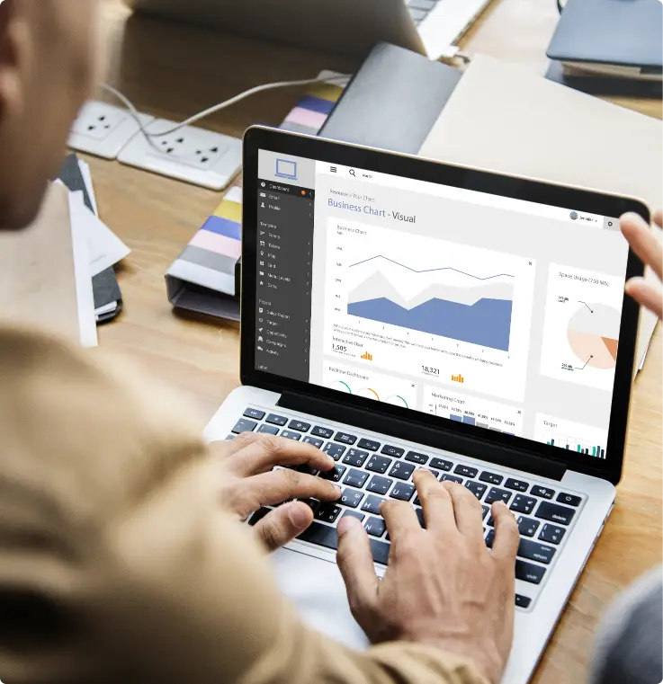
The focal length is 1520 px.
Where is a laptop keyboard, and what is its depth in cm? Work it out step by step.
Location: (394, 480)
Edges: (229, 437), (567, 534)
Span in the image = √((567 − 229)² + (534 − 437)²) = 352 px
Real span ≈ 25.0 cm
Depth = focal length × real span ÷ span in the image = 1520 × 25.0 ÷ 352 = 108.0 cm
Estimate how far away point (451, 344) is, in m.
1.084
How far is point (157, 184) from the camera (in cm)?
136.6
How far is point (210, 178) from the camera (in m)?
1.361
